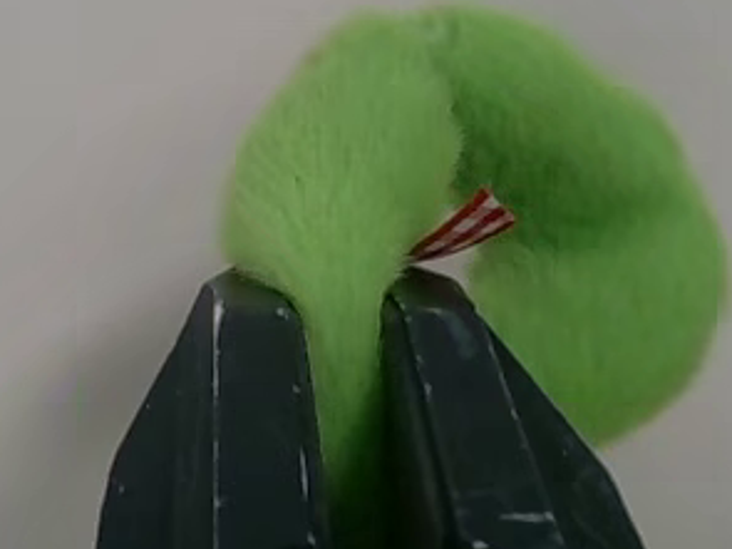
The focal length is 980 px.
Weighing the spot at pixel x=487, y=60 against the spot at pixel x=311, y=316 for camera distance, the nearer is the spot at pixel x=311, y=316.
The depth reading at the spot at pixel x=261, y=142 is 9.7 cm.
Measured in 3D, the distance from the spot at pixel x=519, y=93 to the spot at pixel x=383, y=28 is 1.7 cm.
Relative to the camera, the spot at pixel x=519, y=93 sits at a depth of 10.3 cm.
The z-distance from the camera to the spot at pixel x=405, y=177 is 9.8 cm.
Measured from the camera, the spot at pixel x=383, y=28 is 10.8 cm away.
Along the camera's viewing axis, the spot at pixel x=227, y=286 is 8.6 cm out.
